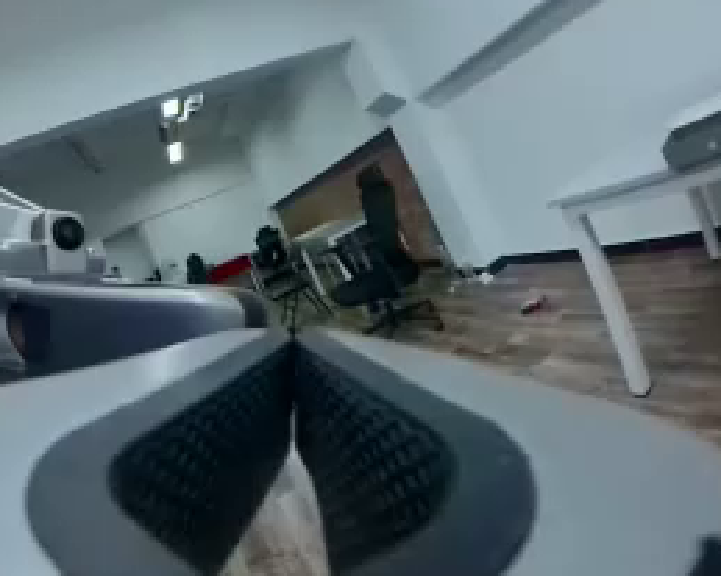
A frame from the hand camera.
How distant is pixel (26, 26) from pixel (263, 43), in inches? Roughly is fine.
68 inches
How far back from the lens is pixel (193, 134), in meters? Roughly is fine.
That's 5.38 meters.
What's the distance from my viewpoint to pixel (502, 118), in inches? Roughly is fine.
I'd estimate 102 inches.
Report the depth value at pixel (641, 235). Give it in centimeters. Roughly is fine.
The camera is 228 centimeters from pixel (641, 235).
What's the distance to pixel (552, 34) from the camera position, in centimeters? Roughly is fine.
Looks like 192 centimeters.
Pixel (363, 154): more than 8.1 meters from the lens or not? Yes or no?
no
